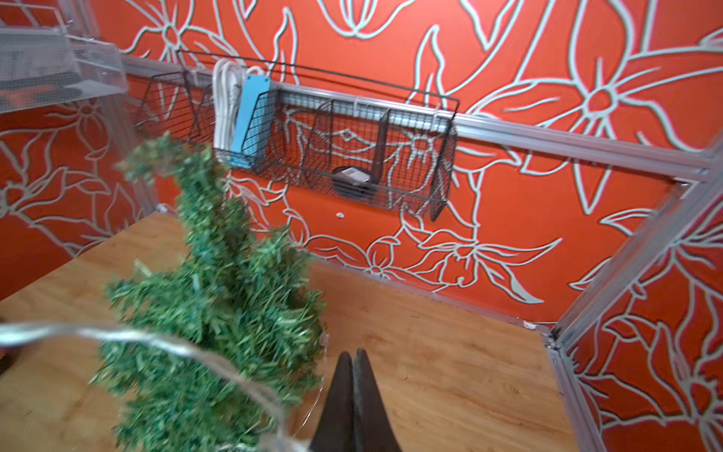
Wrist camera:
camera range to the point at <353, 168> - 49.9 cm.
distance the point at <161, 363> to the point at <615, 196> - 69.3 cm.
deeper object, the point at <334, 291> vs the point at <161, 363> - The point at <334, 291>.
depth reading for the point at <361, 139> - 53.4 cm.
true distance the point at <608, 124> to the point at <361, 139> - 41.5 cm.
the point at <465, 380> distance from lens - 48.5 cm.
